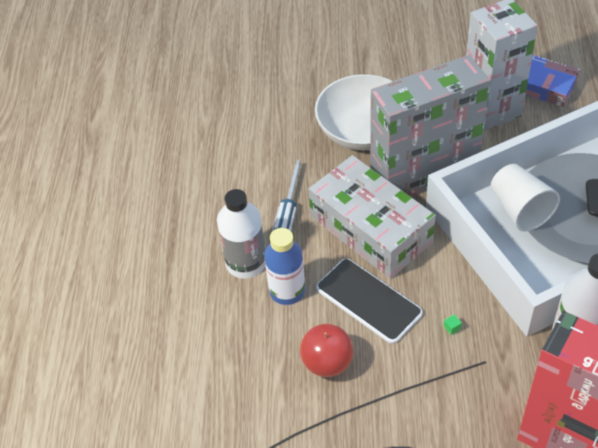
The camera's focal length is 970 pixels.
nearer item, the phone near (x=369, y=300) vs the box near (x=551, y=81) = phone
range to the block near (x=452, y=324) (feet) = 4
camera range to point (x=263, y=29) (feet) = 6
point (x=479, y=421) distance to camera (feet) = 4
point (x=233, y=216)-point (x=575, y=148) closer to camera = point (x=233, y=216)
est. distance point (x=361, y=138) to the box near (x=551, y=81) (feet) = 1
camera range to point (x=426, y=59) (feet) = 5
